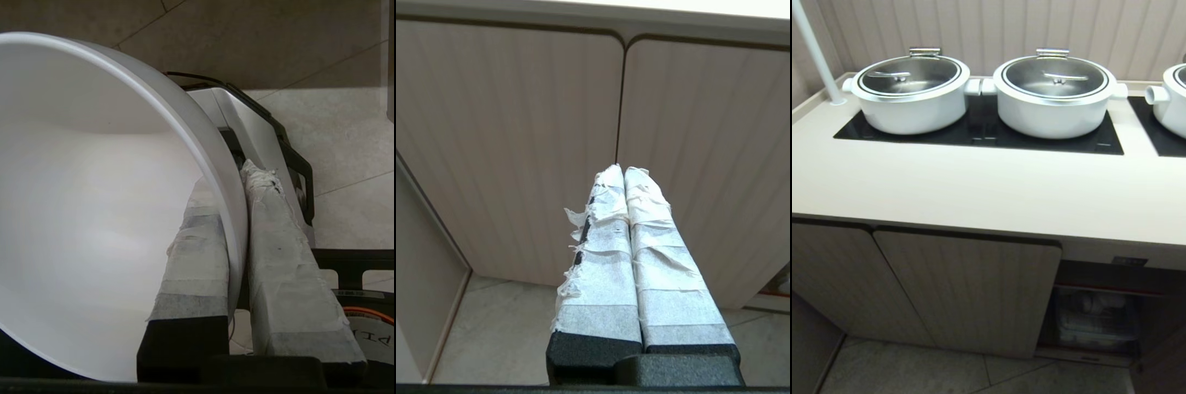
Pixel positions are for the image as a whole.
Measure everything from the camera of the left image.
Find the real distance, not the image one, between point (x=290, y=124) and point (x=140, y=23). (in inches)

The segment joining point (x=290, y=124) and point (x=140, y=23) has a length of 21.0 inches.

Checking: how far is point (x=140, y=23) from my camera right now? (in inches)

By my estimate, point (x=140, y=23) is 41.3 inches from the camera.

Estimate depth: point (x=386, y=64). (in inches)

Relative to the camera, point (x=386, y=64) sits at a depth of 35.1 inches.

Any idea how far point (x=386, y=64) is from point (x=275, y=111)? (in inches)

The real-world distance between point (x=386, y=64) and point (x=275, y=111) is approximately 11.9 inches.

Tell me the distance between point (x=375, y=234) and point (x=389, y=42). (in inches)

Going straight from point (x=375, y=234) to point (x=389, y=42) covers 21.4 inches.

